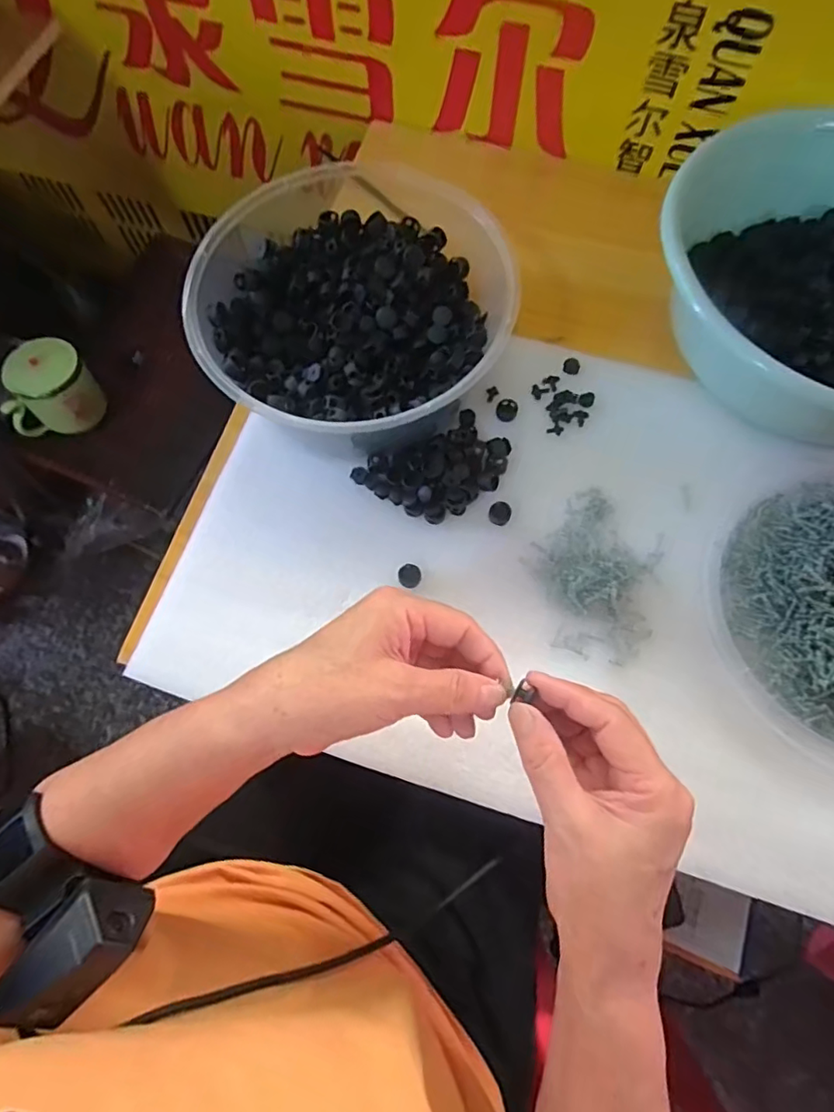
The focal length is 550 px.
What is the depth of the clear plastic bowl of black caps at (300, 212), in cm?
44.9
